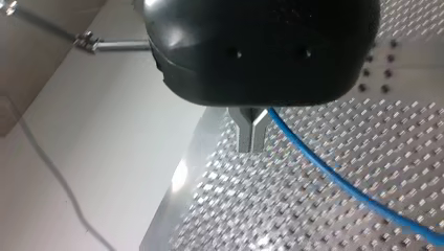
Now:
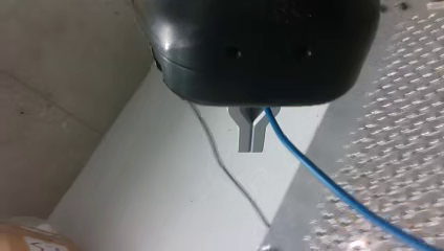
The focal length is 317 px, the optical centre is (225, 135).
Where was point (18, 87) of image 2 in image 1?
out of view
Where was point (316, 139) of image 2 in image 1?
[168, 195]
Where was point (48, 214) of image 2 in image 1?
out of view
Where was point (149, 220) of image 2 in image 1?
out of view
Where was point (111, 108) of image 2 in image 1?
out of view
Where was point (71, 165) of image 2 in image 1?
out of view
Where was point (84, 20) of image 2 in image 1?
out of view
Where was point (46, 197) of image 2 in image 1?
out of view
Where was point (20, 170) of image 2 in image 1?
out of view
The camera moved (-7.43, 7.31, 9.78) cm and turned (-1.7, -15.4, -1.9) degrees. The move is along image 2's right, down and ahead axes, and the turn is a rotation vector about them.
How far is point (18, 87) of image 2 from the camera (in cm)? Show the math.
Same point in image 1: out of view, so can't triangulate
Depth by eye ≈ 196.5 cm
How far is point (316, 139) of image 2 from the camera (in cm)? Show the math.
Same point in image 1: (168, 195)
Lens distortion: small
With the camera's turn undone = (168, 195) rotated by (1.7, 15.4, 1.9) degrees = (252, 184)
Disparity in x = 252 − 316 = -64 px
Pixels from centre = 252 − 225 = 27 px
Depth = (focal length × move right − pixels from centre × move ahead) / disparity = (317 × (-7.43) − 27 × 9.78) / (-64) = (-2355.31 − 264.06) / (-64) = -2619.37 / (-64) = 40.9 cm
